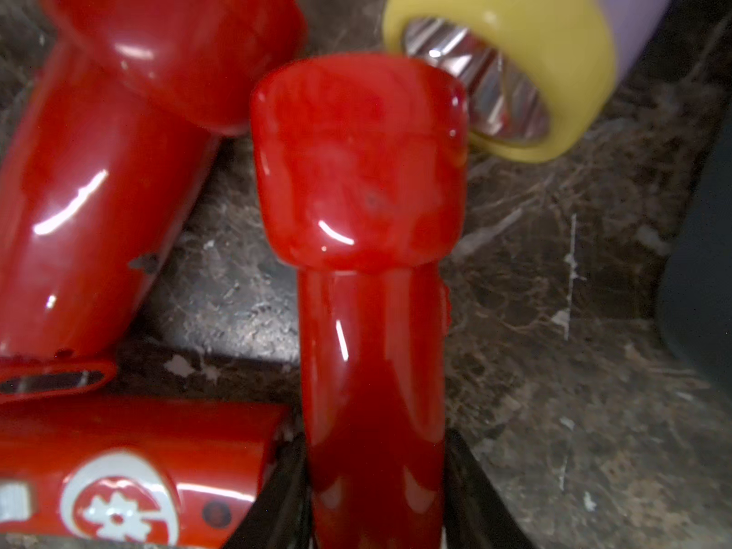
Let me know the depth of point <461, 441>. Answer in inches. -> Around 3.4 in
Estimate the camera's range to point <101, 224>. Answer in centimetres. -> Around 8.1 cm
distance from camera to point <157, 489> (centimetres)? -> Around 8.7 cm
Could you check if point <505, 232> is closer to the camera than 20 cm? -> Yes
